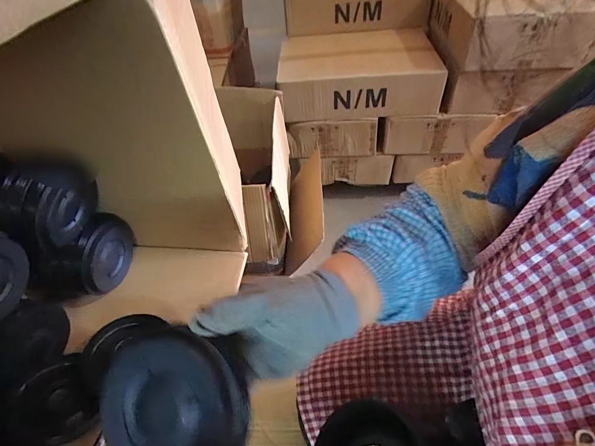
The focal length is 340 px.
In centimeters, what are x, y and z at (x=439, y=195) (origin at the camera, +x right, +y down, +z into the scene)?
(14.9, -2.9, 36.2)

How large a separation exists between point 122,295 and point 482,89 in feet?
4.87

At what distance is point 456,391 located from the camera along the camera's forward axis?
36.6 cm

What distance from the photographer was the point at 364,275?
0.31 meters

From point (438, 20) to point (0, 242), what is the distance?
182.1 centimetres

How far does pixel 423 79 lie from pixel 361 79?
0.26m

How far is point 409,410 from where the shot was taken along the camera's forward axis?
36.9 centimetres

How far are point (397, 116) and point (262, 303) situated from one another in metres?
1.38

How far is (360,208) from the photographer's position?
1.83 m

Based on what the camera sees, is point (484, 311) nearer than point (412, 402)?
Yes

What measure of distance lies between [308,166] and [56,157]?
1.19 meters

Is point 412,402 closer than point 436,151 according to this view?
Yes

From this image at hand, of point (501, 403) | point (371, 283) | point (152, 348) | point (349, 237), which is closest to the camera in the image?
point (501, 403)

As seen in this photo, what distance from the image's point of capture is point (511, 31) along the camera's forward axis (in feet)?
4.12

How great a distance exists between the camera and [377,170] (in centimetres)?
173.1

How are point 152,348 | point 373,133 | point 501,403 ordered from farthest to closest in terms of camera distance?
point 373,133 > point 152,348 > point 501,403

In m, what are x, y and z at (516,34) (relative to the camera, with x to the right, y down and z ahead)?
(0.797, -0.687, 1.254)

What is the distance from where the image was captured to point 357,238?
342 millimetres

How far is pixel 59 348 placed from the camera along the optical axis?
50.2cm

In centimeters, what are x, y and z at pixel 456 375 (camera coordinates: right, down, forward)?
(17.2, 16.5, 37.2)

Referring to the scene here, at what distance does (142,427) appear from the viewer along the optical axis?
0.26 meters

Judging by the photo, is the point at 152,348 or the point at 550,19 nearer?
the point at 152,348

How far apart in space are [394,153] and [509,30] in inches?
23.61
